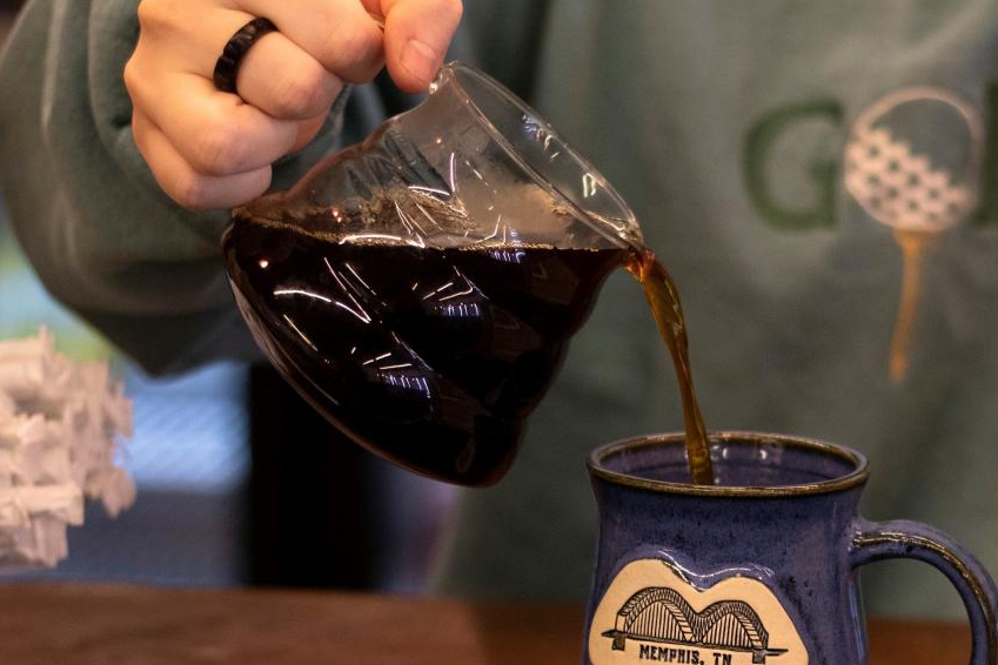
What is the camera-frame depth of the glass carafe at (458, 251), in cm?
60.3
